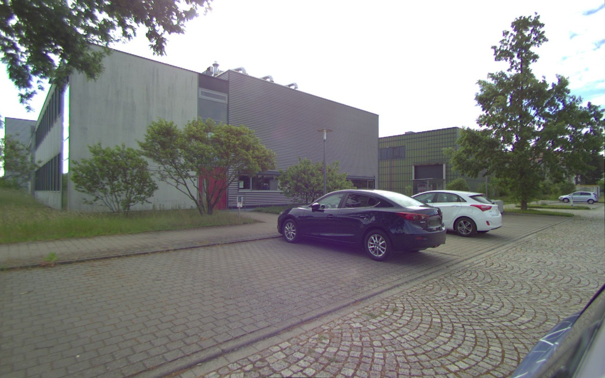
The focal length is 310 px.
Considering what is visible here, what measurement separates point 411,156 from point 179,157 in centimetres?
4486

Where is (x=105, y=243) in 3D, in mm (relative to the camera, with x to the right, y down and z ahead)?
(-4627, 1332, 7492)

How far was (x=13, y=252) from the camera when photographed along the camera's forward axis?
252 inches

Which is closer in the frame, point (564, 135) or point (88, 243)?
point (88, 243)

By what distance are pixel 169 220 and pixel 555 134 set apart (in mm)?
21645

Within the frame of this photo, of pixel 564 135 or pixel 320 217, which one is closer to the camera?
pixel 320 217

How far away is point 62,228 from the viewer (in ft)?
28.4

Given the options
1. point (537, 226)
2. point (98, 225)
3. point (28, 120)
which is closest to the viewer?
point (98, 225)

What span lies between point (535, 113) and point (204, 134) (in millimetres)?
24487

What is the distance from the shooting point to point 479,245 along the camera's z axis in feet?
28.0

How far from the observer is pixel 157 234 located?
906 centimetres

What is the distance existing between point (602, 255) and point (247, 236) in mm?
8794

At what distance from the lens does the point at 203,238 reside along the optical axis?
8.36 meters

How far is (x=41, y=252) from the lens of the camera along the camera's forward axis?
6.38 meters

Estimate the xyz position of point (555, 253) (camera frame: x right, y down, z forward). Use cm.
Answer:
(627, 160, 762)

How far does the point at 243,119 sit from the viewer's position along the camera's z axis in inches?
802

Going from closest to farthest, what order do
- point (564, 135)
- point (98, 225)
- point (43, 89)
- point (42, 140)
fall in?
point (43, 89)
point (98, 225)
point (564, 135)
point (42, 140)

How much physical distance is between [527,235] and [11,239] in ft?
49.2

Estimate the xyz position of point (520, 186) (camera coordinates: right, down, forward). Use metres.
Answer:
(15.57, 0.03, 21.93)

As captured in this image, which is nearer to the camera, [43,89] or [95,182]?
[43,89]

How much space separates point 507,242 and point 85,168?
15.3 meters

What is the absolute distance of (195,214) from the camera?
11.3 meters

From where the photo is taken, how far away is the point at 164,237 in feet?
27.5
